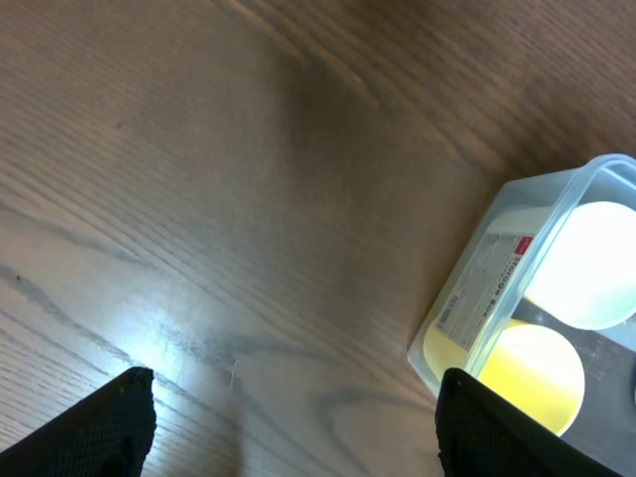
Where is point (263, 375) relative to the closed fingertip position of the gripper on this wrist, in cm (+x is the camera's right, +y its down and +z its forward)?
(-3.4, 6.9, 22.5)

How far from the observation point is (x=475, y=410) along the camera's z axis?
0.078 m

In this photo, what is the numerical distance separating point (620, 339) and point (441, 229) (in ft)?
0.453

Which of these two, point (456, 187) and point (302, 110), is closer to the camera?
point (302, 110)

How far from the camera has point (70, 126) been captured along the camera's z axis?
0.281 metres

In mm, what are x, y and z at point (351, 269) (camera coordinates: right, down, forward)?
(24, 23, 325)

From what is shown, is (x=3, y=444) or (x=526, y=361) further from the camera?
(x=3, y=444)

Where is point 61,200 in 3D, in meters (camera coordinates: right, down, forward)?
(-0.177, -0.026, 0.285)

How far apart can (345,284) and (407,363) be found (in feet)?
0.267

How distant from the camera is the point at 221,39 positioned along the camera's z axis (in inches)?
11.57

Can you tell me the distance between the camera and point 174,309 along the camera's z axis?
0.999 ft

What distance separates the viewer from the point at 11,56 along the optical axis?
27.1 centimetres

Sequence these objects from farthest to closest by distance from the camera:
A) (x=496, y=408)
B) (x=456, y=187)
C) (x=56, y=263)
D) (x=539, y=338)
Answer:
1. (x=456, y=187)
2. (x=56, y=263)
3. (x=539, y=338)
4. (x=496, y=408)

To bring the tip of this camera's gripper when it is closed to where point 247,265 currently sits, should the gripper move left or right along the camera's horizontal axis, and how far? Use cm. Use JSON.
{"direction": "left", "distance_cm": 4.5}

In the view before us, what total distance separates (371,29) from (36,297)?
0.305m

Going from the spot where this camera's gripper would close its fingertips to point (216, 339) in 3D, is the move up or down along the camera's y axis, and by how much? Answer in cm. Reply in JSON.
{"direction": "down", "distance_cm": 4.1}

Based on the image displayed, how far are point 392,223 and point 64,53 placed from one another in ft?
0.847

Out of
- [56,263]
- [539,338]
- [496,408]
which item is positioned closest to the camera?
[496,408]

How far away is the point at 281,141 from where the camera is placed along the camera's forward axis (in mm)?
307

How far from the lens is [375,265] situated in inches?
12.91

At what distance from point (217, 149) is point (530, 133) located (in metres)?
0.237

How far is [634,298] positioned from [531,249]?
74mm

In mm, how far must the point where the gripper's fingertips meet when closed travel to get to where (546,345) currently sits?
218

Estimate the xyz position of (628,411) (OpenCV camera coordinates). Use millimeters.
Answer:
(260, 145, 376)

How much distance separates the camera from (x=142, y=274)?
29.9 centimetres

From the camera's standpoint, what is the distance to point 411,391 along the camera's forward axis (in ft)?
1.122

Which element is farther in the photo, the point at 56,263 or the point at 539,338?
the point at 56,263
